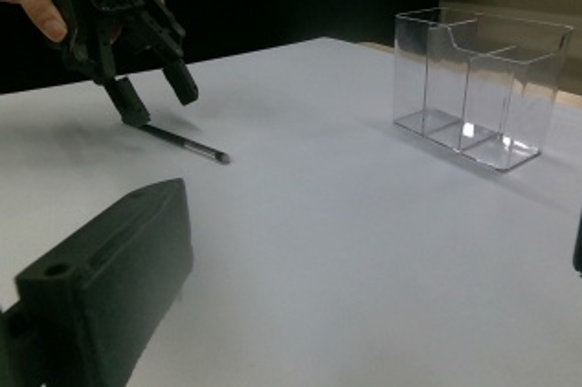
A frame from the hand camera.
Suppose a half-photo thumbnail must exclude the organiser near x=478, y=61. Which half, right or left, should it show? Left
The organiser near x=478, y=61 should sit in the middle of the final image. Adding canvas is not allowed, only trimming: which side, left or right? Left
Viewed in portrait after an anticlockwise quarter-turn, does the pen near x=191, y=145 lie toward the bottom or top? Bottom
